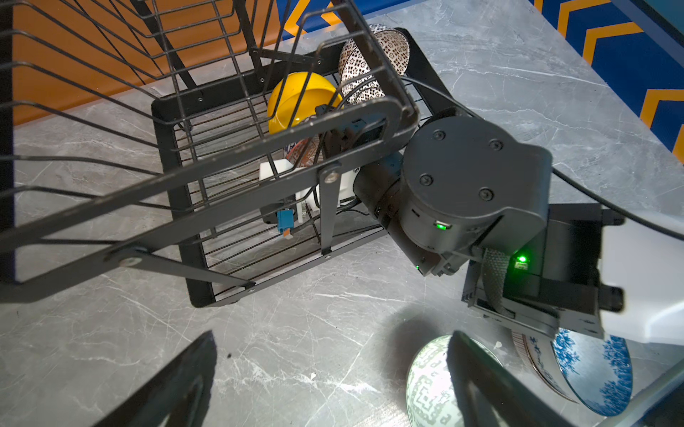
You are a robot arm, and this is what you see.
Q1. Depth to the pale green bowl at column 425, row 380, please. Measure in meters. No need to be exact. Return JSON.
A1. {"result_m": 0.30}

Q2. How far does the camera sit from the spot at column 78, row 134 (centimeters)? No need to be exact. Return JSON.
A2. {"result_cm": 39}

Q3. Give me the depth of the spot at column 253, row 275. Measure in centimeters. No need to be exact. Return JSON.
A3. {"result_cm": 33}

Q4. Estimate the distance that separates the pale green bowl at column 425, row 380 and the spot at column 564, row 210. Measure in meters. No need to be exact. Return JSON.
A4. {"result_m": 0.25}

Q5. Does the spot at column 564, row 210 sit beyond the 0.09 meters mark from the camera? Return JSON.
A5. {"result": true}

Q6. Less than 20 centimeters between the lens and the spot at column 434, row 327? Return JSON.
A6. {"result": false}

